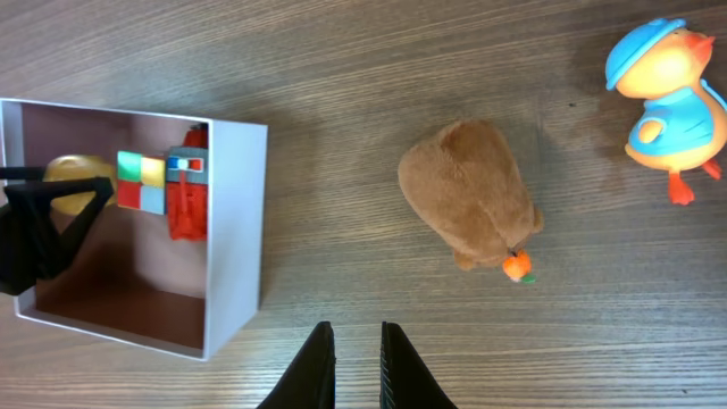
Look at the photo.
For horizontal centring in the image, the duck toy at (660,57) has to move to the left.
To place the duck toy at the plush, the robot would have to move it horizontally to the left in the image.
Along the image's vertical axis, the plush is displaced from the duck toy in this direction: down.
